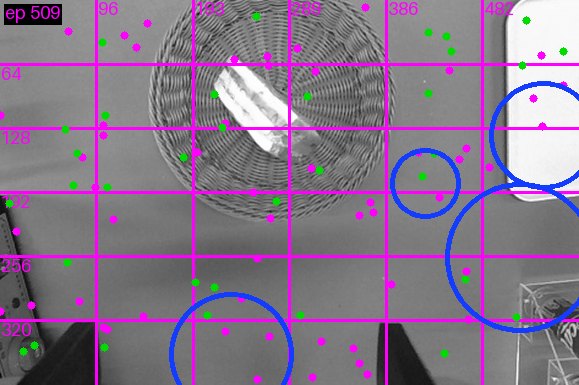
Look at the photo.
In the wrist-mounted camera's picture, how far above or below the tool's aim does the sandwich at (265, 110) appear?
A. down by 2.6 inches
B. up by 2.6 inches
B.
